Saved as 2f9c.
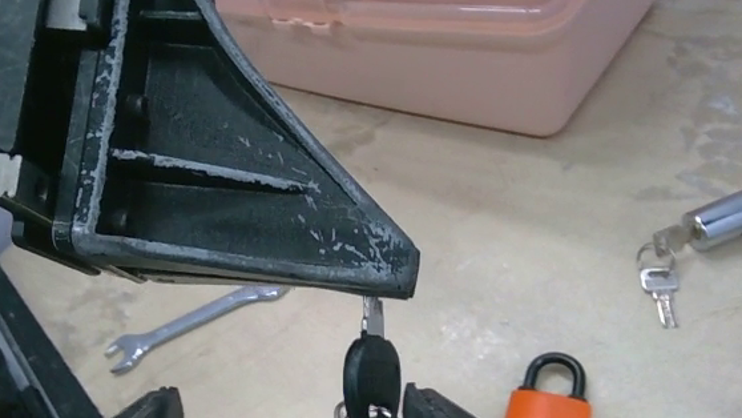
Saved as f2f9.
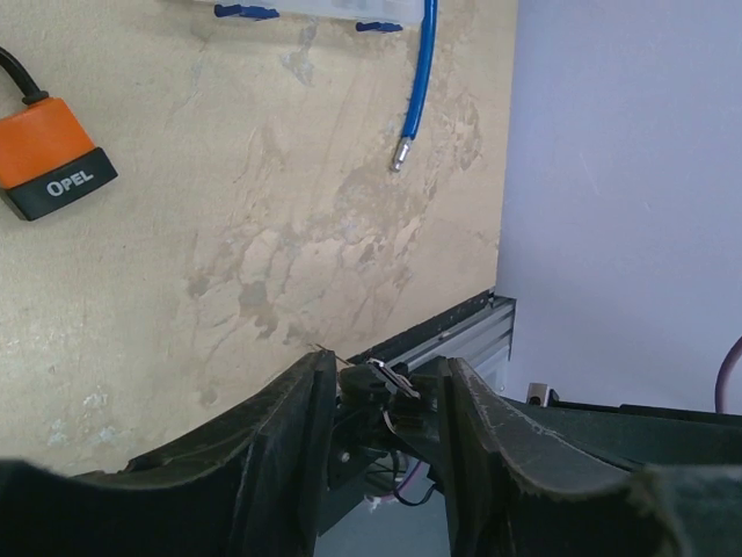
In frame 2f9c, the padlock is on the right.
